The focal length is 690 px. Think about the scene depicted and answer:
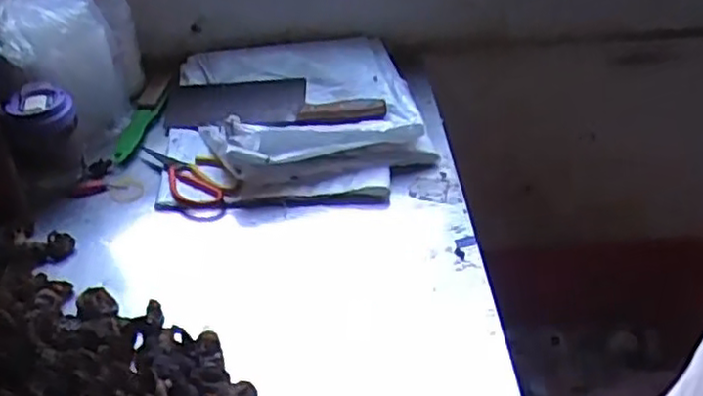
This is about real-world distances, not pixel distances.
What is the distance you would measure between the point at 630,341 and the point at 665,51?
0.72m

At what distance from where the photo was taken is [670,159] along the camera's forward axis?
1.41 meters

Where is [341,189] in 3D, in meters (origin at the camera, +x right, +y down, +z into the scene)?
(-0.013, -0.013, 0.884)

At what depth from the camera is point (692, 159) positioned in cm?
142.3

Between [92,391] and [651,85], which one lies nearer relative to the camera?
[92,391]

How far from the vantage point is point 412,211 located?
871mm

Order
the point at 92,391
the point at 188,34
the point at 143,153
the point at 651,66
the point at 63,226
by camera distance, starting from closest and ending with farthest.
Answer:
the point at 92,391, the point at 63,226, the point at 143,153, the point at 188,34, the point at 651,66

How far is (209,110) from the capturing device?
3.305 ft

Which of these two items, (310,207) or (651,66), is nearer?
(310,207)

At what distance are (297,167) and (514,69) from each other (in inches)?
21.60

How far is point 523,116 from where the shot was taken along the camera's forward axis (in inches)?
51.89

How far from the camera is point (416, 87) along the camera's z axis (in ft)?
3.74

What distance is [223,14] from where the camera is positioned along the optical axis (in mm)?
1110

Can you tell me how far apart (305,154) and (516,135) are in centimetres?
56.8

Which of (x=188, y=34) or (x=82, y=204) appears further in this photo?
(x=188, y=34)

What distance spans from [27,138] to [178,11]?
1.194 feet

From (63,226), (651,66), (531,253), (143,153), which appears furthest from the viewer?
(531,253)

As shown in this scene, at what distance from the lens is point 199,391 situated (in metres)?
0.67

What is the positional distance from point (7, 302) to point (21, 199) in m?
0.23

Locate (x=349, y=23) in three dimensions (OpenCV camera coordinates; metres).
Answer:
(-0.004, -0.274, 1.070)

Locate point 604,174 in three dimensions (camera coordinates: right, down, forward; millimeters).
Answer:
(508, -50, 1410)

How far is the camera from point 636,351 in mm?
1634

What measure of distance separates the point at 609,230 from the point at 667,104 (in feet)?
1.02
